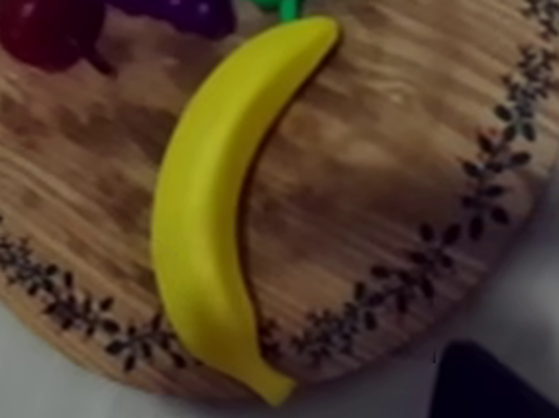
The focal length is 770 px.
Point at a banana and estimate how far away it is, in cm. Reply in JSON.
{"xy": [259, 77], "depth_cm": 28.4}
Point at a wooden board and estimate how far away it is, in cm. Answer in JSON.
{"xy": [397, 185], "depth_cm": 28.6}
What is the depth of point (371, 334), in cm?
28.0
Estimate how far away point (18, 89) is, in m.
0.36
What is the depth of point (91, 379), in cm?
33.4
